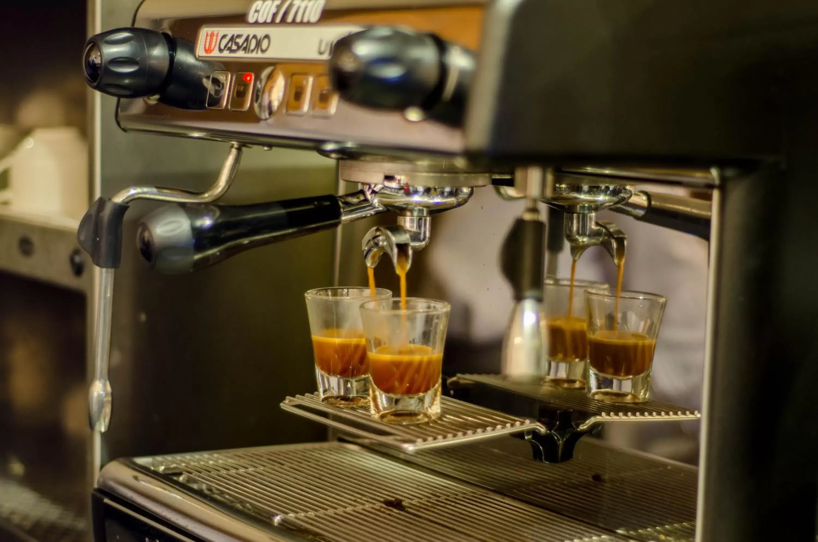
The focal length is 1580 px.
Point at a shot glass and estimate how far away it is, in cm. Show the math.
Location: (405, 358)
Edges: (405, 423), (408, 297)
Size in pixels = √((408 - 405)² + (423 - 297)²) = 126 px
True size ≈ 7.1 cm
Distance = focal length · true size / size in pixels = 1580 · 7.1 / 126 = 89.0 cm
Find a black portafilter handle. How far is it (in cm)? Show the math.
Location: (226, 230)
Edges: (138, 244), (339, 210)
Size in pixels = √((339 - 138)² + (244 - 210)²) = 204 px
True size ≈ 10.7 cm
Distance = focal length · true size / size in pixels = 1580 · 10.7 / 204 = 82.9 cm
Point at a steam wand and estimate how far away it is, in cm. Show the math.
Location: (109, 258)
Edges: (89, 422), (234, 143)
Size in pixels = √((234 - 89)² + (422 - 143)²) = 314 px
True size ≈ 18.3 cm
Distance = focal length · true size / size in pixels = 1580 · 18.3 / 314 = 92.1 cm
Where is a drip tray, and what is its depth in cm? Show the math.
Location: (416, 435)
Edges: (281, 405), (544, 430)
Size in pixels = √((544 - 281)² + (430 - 405)²) = 264 px
True size ≈ 14.8 cm
Distance = focal length · true size / size in pixels = 1580 · 14.8 / 264 = 88.6 cm
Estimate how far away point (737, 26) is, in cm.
74.5
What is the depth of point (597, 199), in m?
0.873
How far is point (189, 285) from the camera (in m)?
1.131
